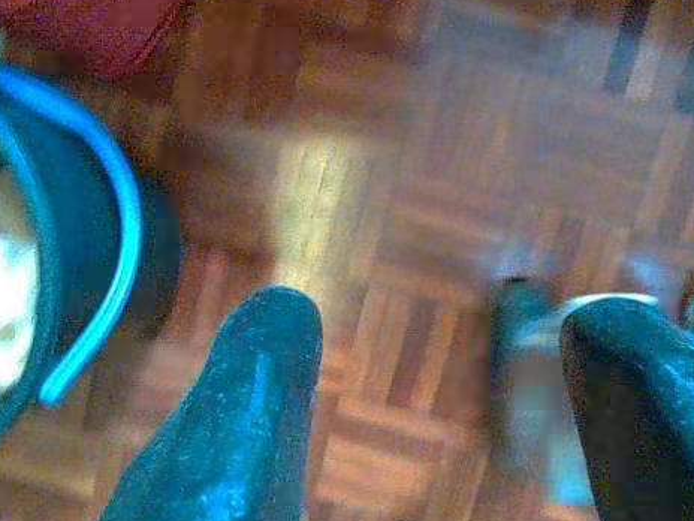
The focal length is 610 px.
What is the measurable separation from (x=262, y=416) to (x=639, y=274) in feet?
2.087

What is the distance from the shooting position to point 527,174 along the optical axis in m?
0.625

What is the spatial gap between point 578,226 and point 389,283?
0.208m

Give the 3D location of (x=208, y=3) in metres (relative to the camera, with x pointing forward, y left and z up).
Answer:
(0.656, 0.143, 0.266)

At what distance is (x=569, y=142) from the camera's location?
616 millimetres

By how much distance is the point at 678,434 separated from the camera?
6.2cm

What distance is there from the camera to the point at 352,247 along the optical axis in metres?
0.662

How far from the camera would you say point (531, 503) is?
0.656 meters

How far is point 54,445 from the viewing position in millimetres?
732

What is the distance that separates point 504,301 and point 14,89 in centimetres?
47.4

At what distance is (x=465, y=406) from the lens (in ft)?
2.163

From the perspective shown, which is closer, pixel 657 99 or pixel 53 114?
pixel 53 114

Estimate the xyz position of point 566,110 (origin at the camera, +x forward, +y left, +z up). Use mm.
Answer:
(614, -224, 154)

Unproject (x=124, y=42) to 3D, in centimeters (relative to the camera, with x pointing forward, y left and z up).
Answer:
(62.8, 21.8, 21.4)

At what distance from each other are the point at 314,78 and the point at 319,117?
0.131ft

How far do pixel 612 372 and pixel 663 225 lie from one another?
1.989 feet

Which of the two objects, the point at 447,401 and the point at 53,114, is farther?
the point at 447,401

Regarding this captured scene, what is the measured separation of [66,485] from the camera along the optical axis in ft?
2.416

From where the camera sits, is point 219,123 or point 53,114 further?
point 219,123

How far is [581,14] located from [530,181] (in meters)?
0.173

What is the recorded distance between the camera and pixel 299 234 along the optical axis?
669 millimetres
